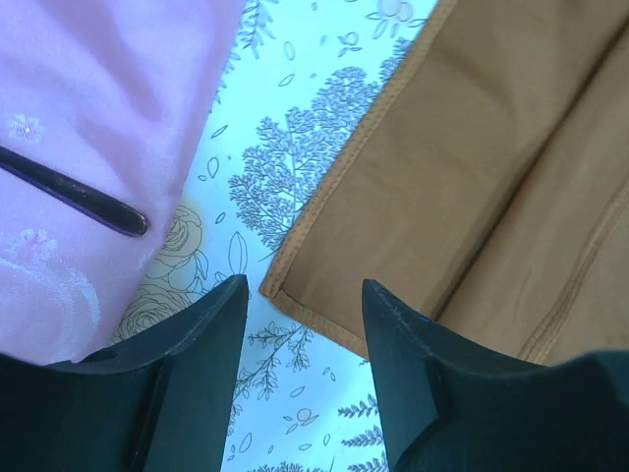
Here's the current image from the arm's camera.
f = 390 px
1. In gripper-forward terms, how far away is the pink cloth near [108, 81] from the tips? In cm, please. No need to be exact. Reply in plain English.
5 cm along the approach axis.
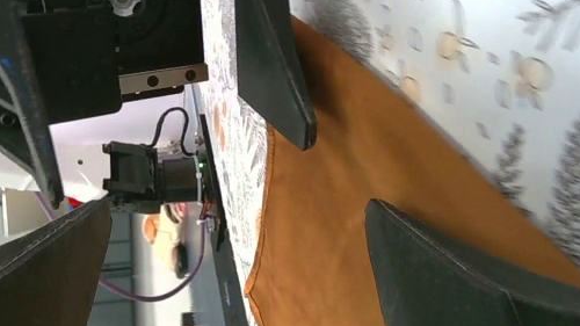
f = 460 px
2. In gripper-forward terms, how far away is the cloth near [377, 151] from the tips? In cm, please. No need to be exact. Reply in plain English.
3 cm along the approach axis.
